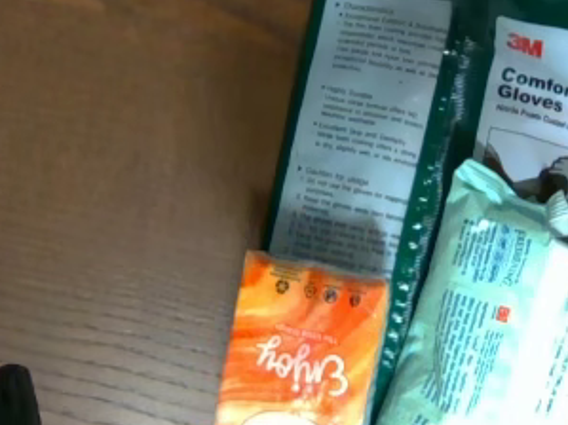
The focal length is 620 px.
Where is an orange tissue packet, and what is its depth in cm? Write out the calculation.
Location: (299, 370)
Edge pixels: (226, 363), (371, 392)
Apparent size = sqrt((371 - 226)^2 + (392 - 363)^2) = 148 px
True size ≈ 5.0 cm
Distance from the camera = focal length * true size / apparent size = 620 * 5.0 / 148 = 20.9 cm
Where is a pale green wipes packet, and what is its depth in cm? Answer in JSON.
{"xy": [530, 287], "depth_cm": 21.5}
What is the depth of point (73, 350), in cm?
24.3
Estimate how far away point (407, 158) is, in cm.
24.1
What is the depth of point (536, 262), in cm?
21.5
